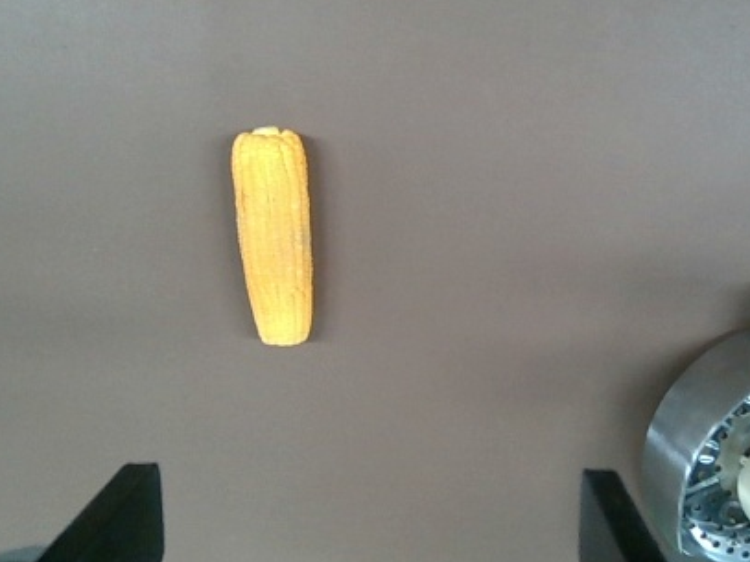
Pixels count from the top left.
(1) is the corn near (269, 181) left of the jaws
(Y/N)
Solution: Y.
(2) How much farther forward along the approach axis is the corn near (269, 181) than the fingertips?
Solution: 326 millimeters.
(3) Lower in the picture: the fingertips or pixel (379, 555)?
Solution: Pixel (379, 555).
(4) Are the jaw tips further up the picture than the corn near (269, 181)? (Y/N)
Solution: N.
